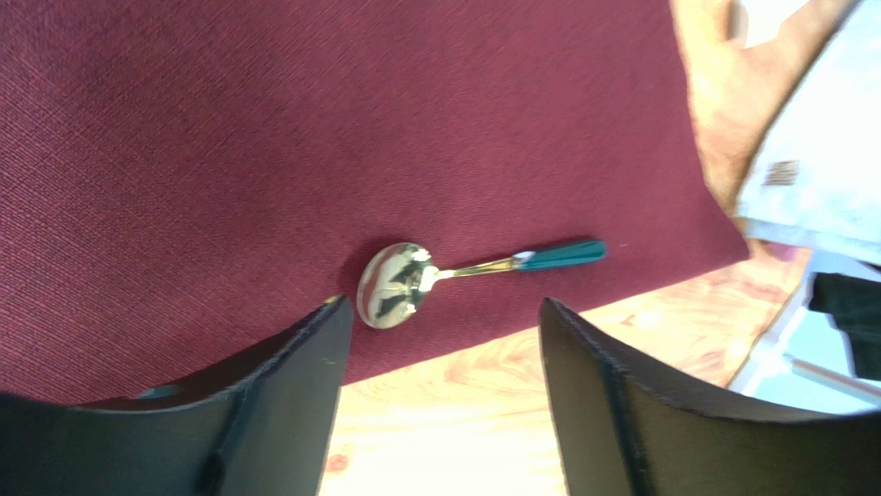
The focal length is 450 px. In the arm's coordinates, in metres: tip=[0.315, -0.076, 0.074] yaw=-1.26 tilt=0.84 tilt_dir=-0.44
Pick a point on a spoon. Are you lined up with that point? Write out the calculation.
Spoon: pixel (402, 274)
Going straight down, the gripper lands at: (357, 259)
Gap right in the picture ≈ 0.017 m
Gap up in the picture ≈ -0.009 m
Picture right, in the arm's axes = (cos(yaw), sin(yaw)) = (cos(-1.26), sin(-1.26)) = (0.306, -0.952)
Picture up, in the arm's axes = (-sin(yaw), cos(yaw)) = (0.952, 0.306)
Move = gap right × picture right + gap up × picture up = 0.017 × (0.306, -0.952) + (-0.009) × (0.952, 0.306) = (-0.003, -0.019) m
Target = tip + move = (0.315, -0.076) + (-0.003, -0.019) = (0.312, -0.095) m
Length of the move = √((-0.003)² + (-0.019)²) = 0.019 m
Lined up (within 0.02 m)? 0.019 < 0.02, so yes
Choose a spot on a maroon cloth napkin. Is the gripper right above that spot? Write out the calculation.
Maroon cloth napkin: pixel (249, 138)
Going straight down, the gripper lands at: (357, 259)
Gap right in the picture ≈ -0.041 m
Gap up in the picture ≈ 0.053 m
Picture right, in the arm's axes = (cos(yaw), sin(yaw)) = (cos(-1.26), sin(-1.26)) = (0.306, -0.952)
Picture up, in the arm's axes = (-sin(yaw), cos(yaw)) = (0.952, 0.306)
Move = gap right × picture right + gap up × picture up = -0.041 × (0.306, -0.952) + 0.053 × (0.952, 0.306) = (0.038, 0.055) m
Target = tip + move = (0.315, -0.076) + (0.038, 0.055) = (0.353, -0.021) m
Length of the move = √(0.038² + 0.055²) = 0.067 m
Lined up (within 0.02 m)? 0.067 ≥ 0.02, so no
